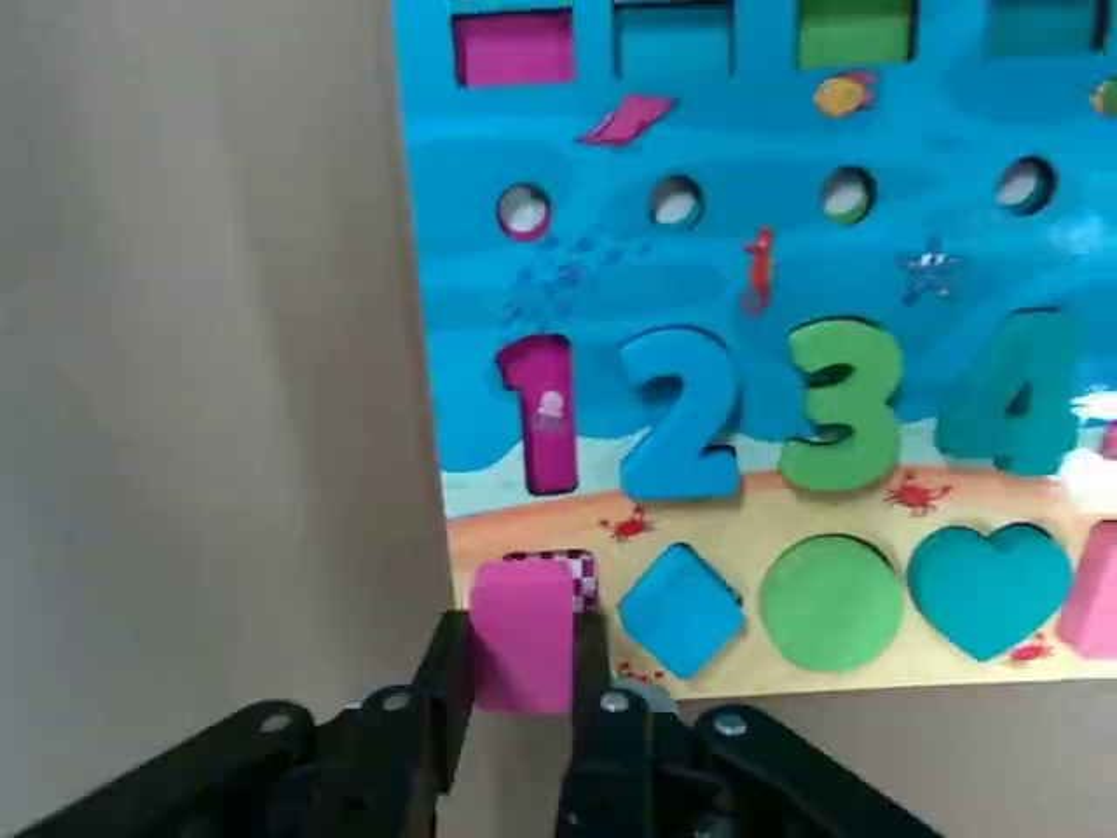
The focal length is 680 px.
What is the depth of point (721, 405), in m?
0.163
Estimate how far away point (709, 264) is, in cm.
15.9
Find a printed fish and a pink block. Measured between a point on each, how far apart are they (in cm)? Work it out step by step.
Printed fish: at (847, 95), depth ≈ 15.0 cm
Pink block: at (520, 610), depth ≈ 14.2 cm
Gap across the image ≈ 13.4 cm
Depth gap = 15.0 - 14.2 = 0.8 cm
Straight-line distance = sqrt(gap across the image^2 + depth gap^2) = sqrt(13.4^2 + 0.8^2) = 13.4 cm
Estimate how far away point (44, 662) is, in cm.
18.7
